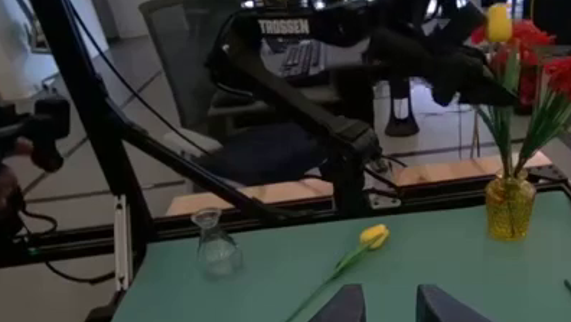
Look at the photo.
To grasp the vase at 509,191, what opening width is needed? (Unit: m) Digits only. 0.066
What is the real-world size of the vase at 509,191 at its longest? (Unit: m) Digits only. 0.095
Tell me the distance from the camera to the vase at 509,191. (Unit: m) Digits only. 0.691
